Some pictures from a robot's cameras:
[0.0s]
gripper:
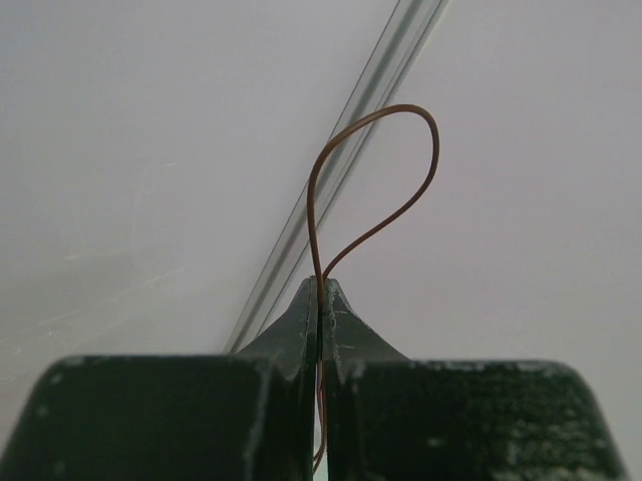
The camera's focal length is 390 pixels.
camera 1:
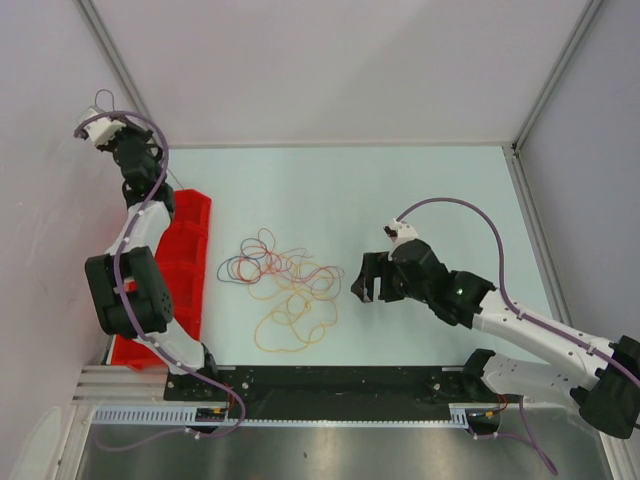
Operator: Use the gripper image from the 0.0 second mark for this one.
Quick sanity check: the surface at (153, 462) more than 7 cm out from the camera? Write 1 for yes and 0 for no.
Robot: 0
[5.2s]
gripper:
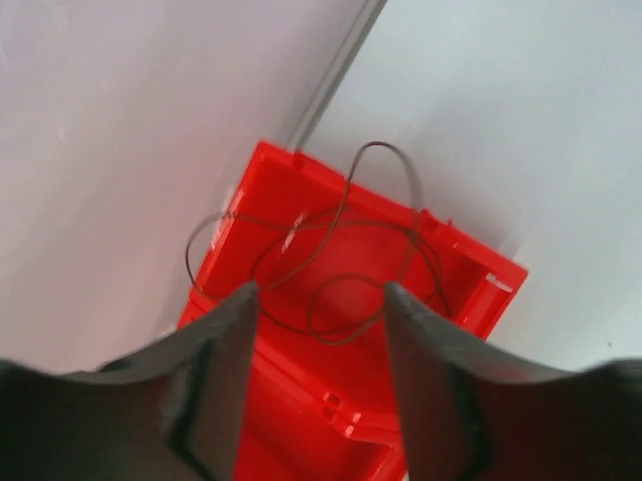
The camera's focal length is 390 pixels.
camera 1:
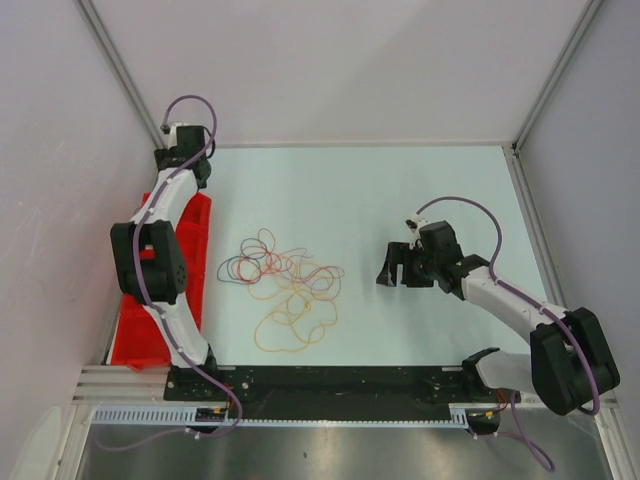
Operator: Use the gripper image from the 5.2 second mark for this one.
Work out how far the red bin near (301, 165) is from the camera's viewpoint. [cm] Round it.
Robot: Approx. 24 cm
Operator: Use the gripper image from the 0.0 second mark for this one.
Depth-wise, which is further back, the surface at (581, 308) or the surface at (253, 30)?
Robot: The surface at (581, 308)
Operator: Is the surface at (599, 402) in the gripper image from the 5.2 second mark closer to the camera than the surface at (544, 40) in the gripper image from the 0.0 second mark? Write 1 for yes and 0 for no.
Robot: 1
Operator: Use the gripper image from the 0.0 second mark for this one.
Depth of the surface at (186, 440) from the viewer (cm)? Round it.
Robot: Approx. 3 cm
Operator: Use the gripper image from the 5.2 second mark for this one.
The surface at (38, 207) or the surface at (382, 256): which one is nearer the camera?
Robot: The surface at (38, 207)
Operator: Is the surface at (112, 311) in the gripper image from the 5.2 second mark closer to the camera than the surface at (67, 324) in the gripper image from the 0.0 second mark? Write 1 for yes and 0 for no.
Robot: 0
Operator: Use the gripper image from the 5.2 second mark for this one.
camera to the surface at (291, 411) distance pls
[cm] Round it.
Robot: Approx. 32 cm
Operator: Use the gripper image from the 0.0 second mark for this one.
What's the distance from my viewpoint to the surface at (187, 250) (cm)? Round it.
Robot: Approx. 31 cm
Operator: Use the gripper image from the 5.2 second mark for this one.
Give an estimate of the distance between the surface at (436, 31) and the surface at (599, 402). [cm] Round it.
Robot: Approx. 30 cm
